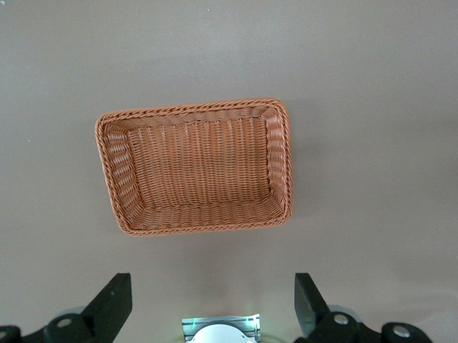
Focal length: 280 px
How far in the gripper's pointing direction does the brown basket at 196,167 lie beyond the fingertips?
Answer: 0.405 m.
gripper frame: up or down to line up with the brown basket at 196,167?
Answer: Move up.
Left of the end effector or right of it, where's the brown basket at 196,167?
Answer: Left for the brown basket at 196,167.
